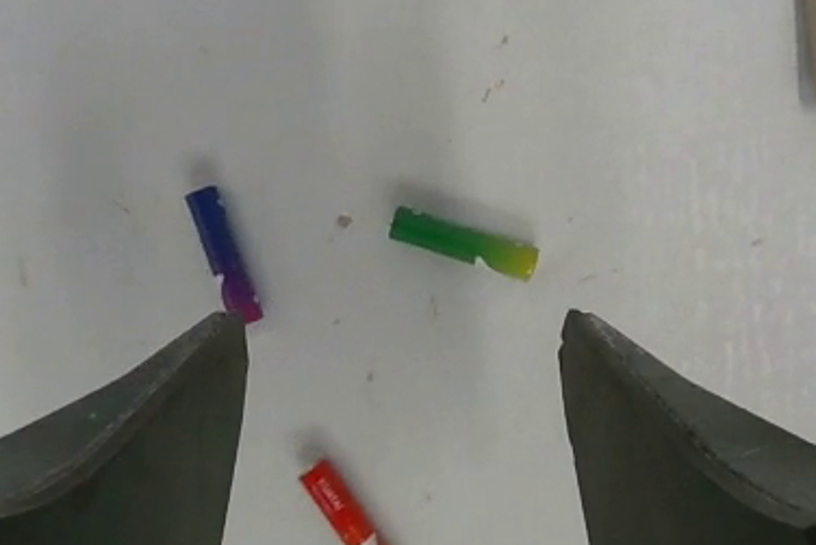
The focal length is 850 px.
### does the gripper need to shift right to line up with the red battery @ x=324, y=483
no

### How far left/right must the TCP travel to sit in line with the green battery @ x=439, y=235? Answer in a sentence.
The left/right gap between the gripper fingers and the green battery @ x=439, y=235 measures 10 mm to the right.

### How far should the end effector advance along its axis to be level with the green battery @ x=439, y=235? Answer in a sentence.
Depth-wise, along the approach, the green battery @ x=439, y=235 lies in front of the fingers by 74 mm.

